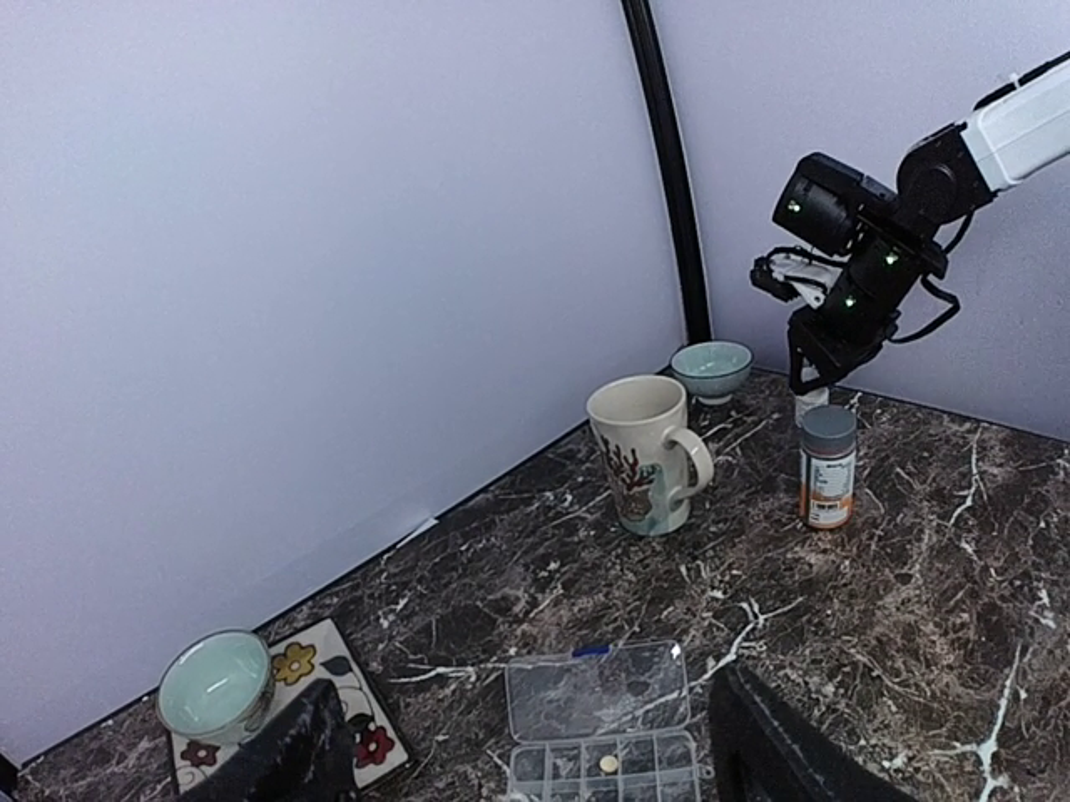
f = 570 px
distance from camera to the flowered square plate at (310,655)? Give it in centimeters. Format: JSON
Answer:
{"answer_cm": 48.7}
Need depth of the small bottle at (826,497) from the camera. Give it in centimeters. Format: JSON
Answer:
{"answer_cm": 46.4}
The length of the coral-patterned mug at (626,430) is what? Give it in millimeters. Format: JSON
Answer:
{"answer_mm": 153}
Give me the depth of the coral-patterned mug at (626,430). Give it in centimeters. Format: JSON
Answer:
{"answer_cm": 48.6}
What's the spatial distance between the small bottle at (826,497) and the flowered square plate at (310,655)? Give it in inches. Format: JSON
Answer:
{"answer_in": 19.8}
